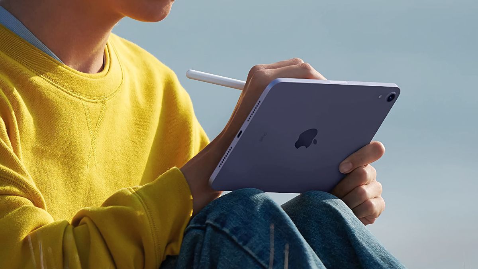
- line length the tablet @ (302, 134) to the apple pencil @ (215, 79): 5.8 inches.
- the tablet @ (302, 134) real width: 4.7 inches.
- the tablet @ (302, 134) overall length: 8.1 inches.
